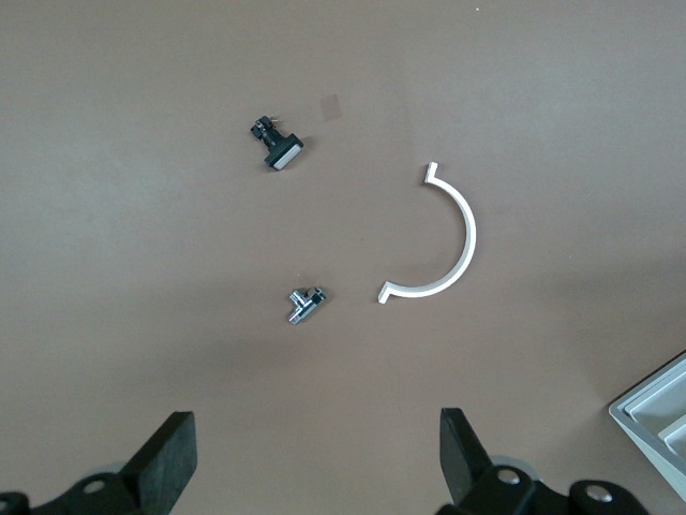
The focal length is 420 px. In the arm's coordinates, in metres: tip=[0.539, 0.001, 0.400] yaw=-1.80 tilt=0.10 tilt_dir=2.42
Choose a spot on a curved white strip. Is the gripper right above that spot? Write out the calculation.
Curved white strip: at (391, 289)
Spot straight below the gripper: (353, 254)
Offset right in the picture: about 0.051 m
Offset up in the picture: about -0.044 m
Picture right, in the arm's axes = (cos(yaw), sin(yaw)) = (cos(-1.80), sin(-1.80)) = (-0.227, -0.974)
Picture up, in the arm's axes = (-sin(yaw), cos(yaw)) = (0.974, -0.227)
Move = offset right * picture right + offset up * picture up = 0.051 * (-0.227, -0.974) + (-0.044) * (0.974, -0.227) = (-0.054, -0.040) m
Target = tip + move = (0.539, 0.001) + (-0.054, -0.040) = (0.485, -0.039) m
Length of the move = sqrt((-0.054)^2 + (-0.040)^2) = 0.067 m
Lined up (within 0.02 m)? 0.067 >= 0.02, so no
